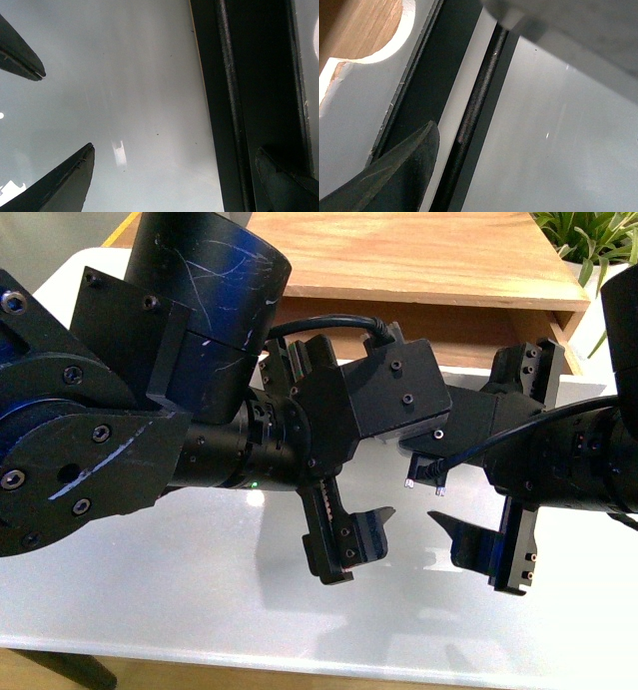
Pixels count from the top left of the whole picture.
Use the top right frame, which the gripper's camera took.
[request] Say how far the tool tip is from the long black bar handle at column 480, row 105.
[A] 5.3 centimetres [B] 2.5 centimetres [C] 11.4 centimetres
[reply] [B]
